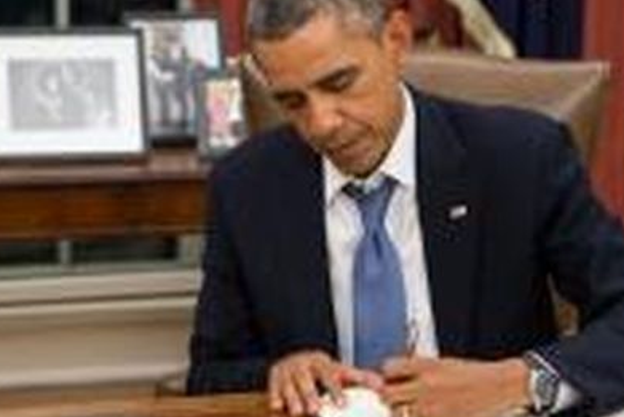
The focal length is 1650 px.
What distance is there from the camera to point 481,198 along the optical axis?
223 cm

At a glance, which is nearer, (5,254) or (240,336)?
(240,336)

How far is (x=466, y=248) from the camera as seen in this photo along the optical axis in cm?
222

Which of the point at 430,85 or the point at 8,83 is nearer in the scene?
the point at 430,85

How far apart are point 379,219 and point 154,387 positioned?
2022mm

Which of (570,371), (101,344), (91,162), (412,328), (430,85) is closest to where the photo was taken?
(570,371)

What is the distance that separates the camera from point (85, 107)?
3.49 m

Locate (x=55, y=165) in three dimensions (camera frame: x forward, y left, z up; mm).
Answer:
(3406, 534, 90)

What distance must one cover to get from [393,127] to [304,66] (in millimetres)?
201

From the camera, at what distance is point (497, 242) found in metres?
2.25

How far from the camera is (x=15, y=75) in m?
3.46

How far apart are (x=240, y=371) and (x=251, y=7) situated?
469mm

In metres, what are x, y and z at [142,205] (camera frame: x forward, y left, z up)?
(3.41, 0.35, 0.01)

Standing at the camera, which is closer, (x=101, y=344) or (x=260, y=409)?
(x=260, y=409)

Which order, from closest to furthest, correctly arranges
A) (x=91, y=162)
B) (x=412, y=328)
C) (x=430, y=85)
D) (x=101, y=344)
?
(x=412, y=328) → (x=430, y=85) → (x=91, y=162) → (x=101, y=344)

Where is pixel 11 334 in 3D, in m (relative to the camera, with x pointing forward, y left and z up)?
(4.07, 0.75, -0.31)

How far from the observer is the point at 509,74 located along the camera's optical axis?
2668mm

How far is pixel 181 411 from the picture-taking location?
187 centimetres

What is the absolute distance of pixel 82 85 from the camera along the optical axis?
3498 millimetres

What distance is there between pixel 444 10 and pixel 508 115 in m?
1.71

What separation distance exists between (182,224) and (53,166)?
0.97 feet

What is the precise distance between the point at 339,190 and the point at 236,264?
175mm

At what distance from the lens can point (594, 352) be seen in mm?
1869
